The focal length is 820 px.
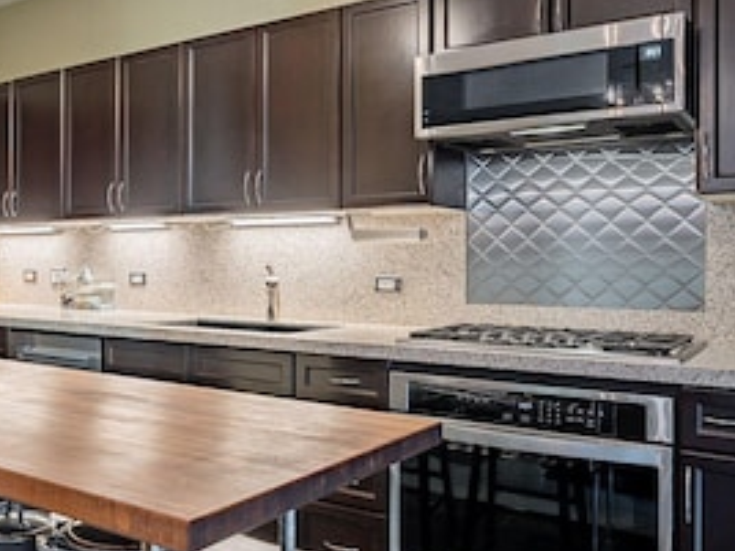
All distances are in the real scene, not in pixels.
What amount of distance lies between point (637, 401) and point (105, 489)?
1.77m

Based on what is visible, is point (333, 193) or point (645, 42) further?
point (333, 193)

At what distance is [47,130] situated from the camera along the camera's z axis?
427cm

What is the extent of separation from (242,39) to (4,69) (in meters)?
2.30

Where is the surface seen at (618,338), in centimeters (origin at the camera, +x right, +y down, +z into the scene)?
(78, 20, 282)

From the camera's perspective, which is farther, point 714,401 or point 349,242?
point 349,242

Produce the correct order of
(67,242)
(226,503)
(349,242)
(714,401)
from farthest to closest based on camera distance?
(67,242)
(349,242)
(714,401)
(226,503)

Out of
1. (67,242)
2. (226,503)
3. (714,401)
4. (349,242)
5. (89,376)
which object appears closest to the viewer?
(226,503)

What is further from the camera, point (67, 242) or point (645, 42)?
point (67, 242)

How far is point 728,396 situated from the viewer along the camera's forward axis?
2.36 metres

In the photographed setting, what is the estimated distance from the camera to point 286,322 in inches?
152

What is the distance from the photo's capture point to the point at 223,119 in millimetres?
3625

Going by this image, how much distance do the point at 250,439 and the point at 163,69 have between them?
2.88 meters

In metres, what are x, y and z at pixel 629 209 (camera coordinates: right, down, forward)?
(0.90, -0.24, 3.11)

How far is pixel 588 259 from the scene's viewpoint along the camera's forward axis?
10.5ft

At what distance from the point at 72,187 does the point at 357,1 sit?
5.95ft

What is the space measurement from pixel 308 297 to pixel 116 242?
135 centimetres

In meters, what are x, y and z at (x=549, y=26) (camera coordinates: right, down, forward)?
(0.59, -0.85, 2.90)

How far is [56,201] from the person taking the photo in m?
4.25

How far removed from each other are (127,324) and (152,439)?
2.28 m

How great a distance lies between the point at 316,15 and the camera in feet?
11.1

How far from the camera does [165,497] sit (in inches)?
38.9

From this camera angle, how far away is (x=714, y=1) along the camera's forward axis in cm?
267
